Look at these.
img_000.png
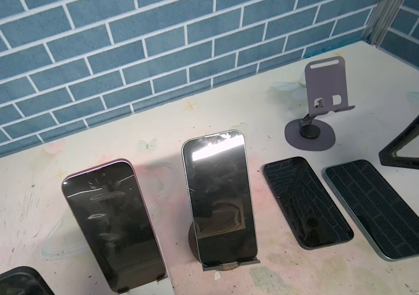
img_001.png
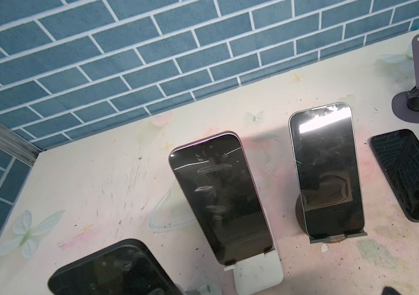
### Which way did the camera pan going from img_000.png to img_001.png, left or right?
left

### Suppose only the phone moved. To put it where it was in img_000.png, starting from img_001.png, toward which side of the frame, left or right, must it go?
left

